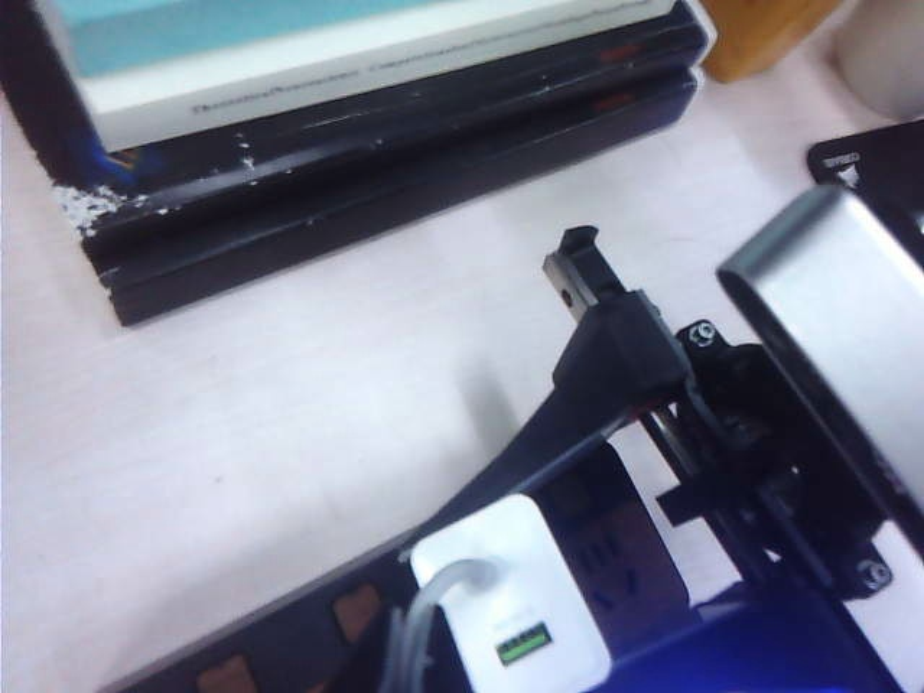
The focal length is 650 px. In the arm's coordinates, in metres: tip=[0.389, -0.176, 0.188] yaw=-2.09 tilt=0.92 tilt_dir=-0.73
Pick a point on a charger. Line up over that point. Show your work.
Charger: at (507, 607)
Where the gripper would land: (338, 611)
Gap right in the image ≈ 0.031 m
Gap up in the image ≈ 0.002 m
Image right, in the arm's axes = (cos(yaw), sin(yaw)) = (cos(-2.09), sin(-2.09)) = (-0.496, -0.868)
Image up, in the arm's axes = (-sin(yaw), cos(yaw)) = (0.868, -0.496)
Move = gap right × image right + gap up × image up = 0.031 × (-0.496, -0.868) + 0.002 × (0.868, -0.496) = (-0.014, -0.028) m
Goal = tip + move = (0.389, -0.176) + (-0.014, -0.028) = (0.375, -0.204) m
Length of the move = √((-0.014)² + (-0.028)²) = 0.031 m
Lined up before the move (within 0.02 m)? 0.031 ≥ 0.02, so no
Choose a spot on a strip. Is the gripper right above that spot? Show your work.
Strip: at (621, 556)
Where the gripper would land: (338, 611)
Gap right in the image ≈ 0.100 m
Gap up in the image ≈ 0.020 m
Image right, in the arm's axes = (cos(yaw), sin(yaw)) = (cos(-2.09), sin(-2.09)) = (-0.496, -0.868)
Image up, in the arm's axes = (-sin(yaw), cos(yaw)) = (0.868, -0.496)
Move = gap right × image right + gap up × image up = 0.100 × (-0.496, -0.868) + 0.020 × (0.868, -0.496) = (-0.032, -0.097) m
Goal = tip + move = (0.389, -0.176) + (-0.032, -0.097) = (0.357, -0.273) m
Length of the move = √((-0.032)² + (-0.097)²) = 0.102 m
Lined up (within 0.02 m)? 0.102 ≥ 0.02, so no
